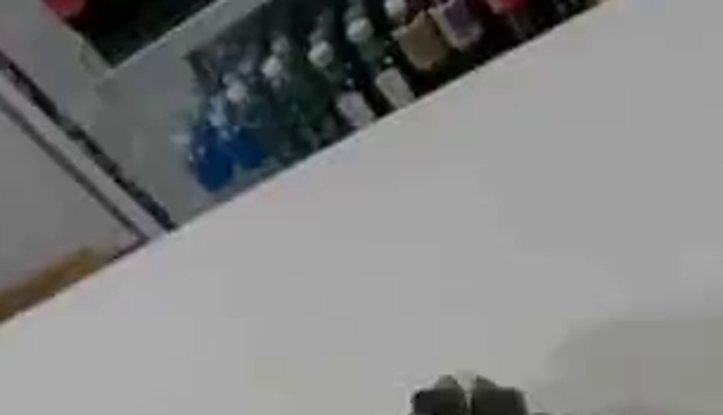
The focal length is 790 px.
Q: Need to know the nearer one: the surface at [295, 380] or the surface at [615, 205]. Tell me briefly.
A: The surface at [615, 205], I think.
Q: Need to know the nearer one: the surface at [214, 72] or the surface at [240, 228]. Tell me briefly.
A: The surface at [240, 228], I think.
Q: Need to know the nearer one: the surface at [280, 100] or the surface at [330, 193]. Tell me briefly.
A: The surface at [330, 193], I think.
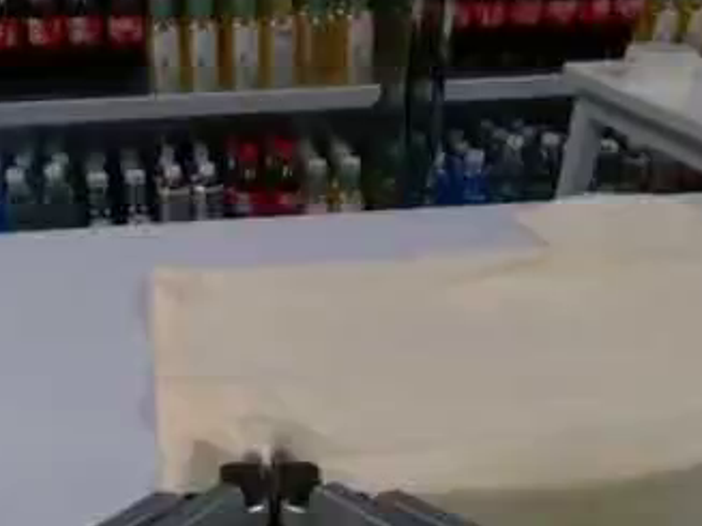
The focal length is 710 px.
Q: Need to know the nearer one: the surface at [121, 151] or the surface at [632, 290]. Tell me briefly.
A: The surface at [632, 290], I think.
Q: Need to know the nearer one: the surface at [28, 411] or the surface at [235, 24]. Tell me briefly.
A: The surface at [28, 411], I think.
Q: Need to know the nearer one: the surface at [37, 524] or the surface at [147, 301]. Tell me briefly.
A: The surface at [37, 524], I think.
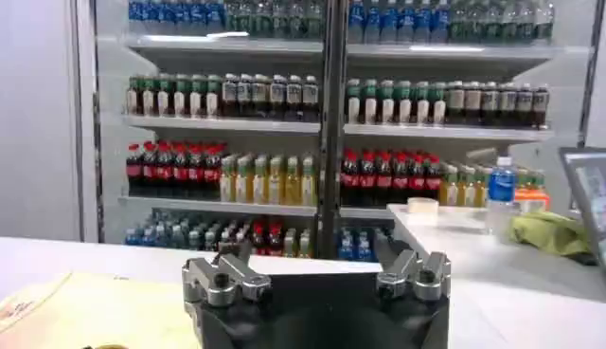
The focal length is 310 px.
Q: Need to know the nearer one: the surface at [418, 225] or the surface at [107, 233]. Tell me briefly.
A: The surface at [418, 225], I think.
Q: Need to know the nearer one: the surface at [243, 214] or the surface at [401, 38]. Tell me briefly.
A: The surface at [401, 38], I think.
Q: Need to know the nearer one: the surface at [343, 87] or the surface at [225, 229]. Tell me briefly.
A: The surface at [343, 87], I think.
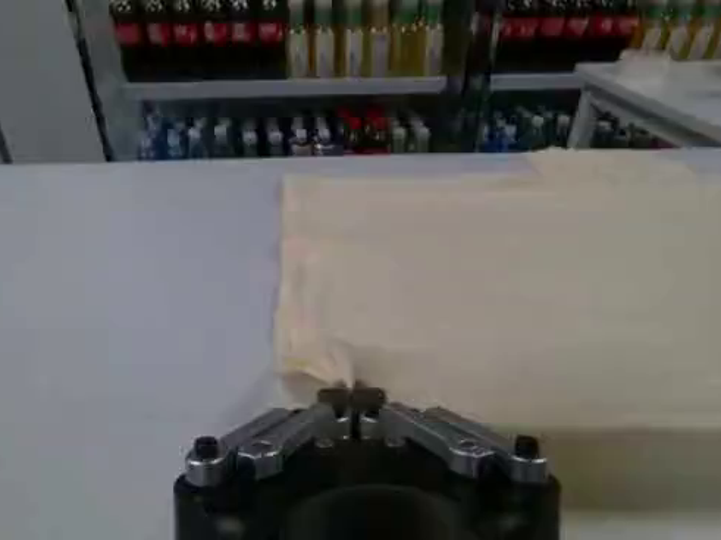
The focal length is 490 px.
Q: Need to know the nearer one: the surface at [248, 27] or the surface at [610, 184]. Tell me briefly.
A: The surface at [610, 184], I think.
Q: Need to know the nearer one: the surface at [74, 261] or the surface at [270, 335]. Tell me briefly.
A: The surface at [270, 335], I think.
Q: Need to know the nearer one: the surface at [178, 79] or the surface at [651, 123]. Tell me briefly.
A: The surface at [651, 123], I think.
